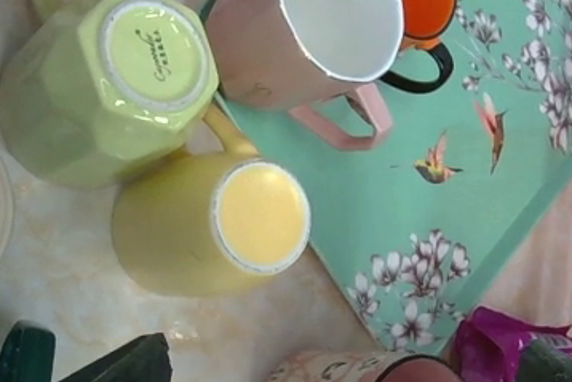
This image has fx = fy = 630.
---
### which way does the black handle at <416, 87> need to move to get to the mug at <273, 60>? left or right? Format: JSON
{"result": "left"}

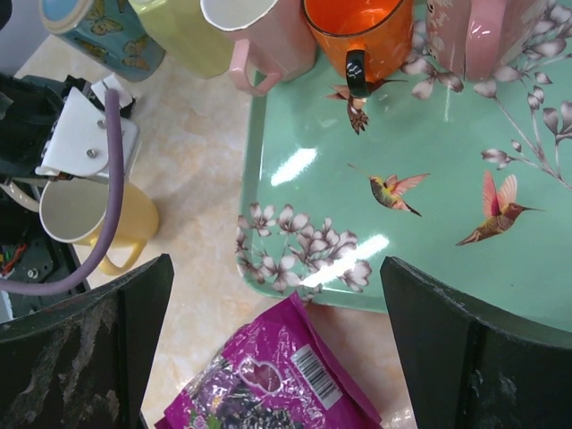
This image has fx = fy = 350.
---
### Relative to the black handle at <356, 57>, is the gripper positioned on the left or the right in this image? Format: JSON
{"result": "left"}

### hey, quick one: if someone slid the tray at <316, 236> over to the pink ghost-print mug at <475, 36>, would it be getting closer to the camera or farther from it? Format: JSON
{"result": "closer"}

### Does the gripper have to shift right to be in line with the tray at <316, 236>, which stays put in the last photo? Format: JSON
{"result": true}

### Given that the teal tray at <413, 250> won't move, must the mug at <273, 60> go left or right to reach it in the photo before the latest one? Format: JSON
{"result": "right"}

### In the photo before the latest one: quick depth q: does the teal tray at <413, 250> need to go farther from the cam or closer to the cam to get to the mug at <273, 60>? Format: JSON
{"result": "closer"}

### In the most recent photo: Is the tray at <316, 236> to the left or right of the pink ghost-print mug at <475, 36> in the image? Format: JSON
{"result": "left"}

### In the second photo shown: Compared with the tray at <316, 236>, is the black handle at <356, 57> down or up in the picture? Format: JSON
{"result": "up"}

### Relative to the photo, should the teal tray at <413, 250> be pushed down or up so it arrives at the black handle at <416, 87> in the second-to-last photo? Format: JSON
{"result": "up"}

